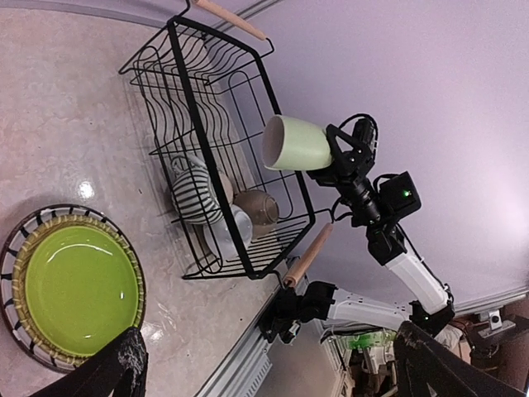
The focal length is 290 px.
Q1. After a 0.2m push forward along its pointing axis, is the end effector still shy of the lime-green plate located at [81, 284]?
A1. Nope.

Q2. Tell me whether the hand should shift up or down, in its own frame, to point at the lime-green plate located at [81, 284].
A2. down

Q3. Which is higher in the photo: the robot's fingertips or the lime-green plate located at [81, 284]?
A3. The lime-green plate located at [81, 284].

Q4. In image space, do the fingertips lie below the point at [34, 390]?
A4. Nope.

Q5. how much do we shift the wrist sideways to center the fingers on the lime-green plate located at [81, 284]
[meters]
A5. left by 0.216

